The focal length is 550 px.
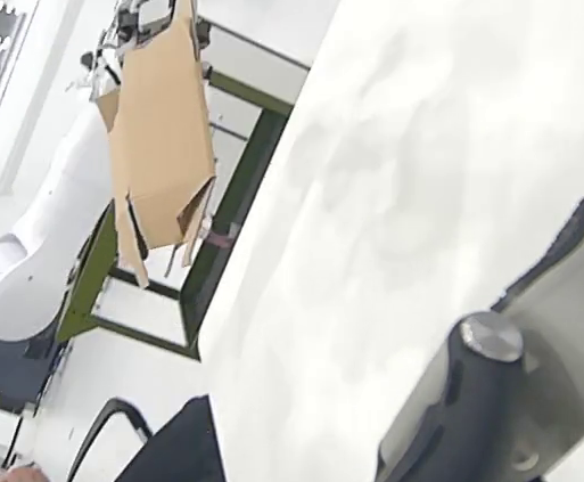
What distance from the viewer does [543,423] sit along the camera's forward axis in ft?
0.270

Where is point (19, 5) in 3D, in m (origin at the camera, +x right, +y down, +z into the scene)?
(-3.325, -2.878, 5.970)

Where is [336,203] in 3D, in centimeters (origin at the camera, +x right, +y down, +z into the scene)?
(4.6, -4.2, 59.7)

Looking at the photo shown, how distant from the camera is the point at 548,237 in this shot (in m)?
0.335

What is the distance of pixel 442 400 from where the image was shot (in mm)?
77

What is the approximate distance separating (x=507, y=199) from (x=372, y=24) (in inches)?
14.82

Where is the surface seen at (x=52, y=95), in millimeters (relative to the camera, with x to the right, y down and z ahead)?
(-2950, -1790, 6242)

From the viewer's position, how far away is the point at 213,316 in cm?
86.5

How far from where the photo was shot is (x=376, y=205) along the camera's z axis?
51.9 centimetres

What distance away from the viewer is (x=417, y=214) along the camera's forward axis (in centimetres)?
45.8

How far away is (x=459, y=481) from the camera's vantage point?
0.069 meters

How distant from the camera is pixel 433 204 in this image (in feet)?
1.455

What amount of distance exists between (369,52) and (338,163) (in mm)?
142

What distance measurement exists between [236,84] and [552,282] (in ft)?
3.784

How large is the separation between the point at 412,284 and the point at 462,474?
0.376m

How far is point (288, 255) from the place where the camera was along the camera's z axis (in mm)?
664
